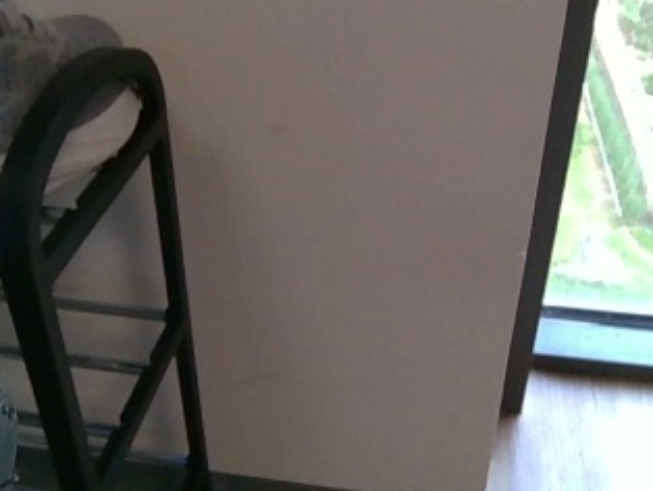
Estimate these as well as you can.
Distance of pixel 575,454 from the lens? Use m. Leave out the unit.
1.007
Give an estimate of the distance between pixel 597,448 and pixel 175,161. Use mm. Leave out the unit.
691
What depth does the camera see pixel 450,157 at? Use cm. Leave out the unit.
55.8
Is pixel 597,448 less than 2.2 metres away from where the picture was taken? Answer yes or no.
yes
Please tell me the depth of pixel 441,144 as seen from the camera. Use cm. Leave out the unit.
55.4
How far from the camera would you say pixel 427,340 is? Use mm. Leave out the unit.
646
